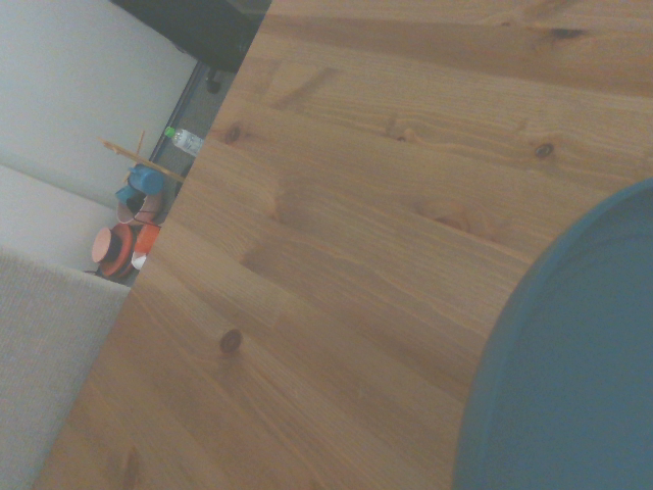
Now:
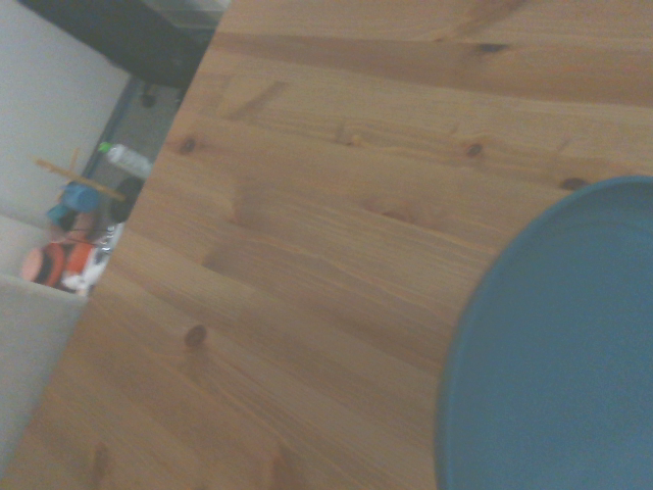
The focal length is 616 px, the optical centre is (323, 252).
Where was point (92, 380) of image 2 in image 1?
[128, 377]
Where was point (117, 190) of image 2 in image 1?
[182, 175]
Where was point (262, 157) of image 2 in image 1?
[308, 151]
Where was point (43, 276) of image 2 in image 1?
[112, 256]
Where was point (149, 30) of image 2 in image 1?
[216, 13]
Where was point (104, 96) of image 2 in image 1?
[172, 80]
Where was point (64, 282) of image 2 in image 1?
[133, 262]
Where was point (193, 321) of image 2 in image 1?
[228, 323]
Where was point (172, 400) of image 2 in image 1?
[204, 407]
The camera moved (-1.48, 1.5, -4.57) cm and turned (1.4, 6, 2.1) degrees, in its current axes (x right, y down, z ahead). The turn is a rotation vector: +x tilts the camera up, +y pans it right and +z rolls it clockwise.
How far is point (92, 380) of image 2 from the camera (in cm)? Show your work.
Same point in image 1: (128, 377)
Lens distortion: small
Corrected for the turn = (128, 377) rotated by (-1.4, -6, -2.1) degrees = (58, 407)
Parallax in x = 58 - 92 = -34 px
Pixels from centre = 58 - 323 = -265 px
Depth = (focal length * move right - pixels from centre * move ahead) / parallax = (616 * (-1.48) - (-265) * (-4.57)) / (-34) = (-911.68 - 1211.05) / (-34) = -2122.73 / (-34) = 62.4 cm
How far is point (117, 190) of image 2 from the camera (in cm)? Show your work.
Same point in image 1: (182, 175)
Lens distortion: small
Corrected for the turn = (182, 175) rotated by (-1.4, -6, -2.1) degrees = (110, 195)
Parallax in x = 110 - 117 = -7 px, too small to triangulate
Estimated depth ≈ 218.7 cm
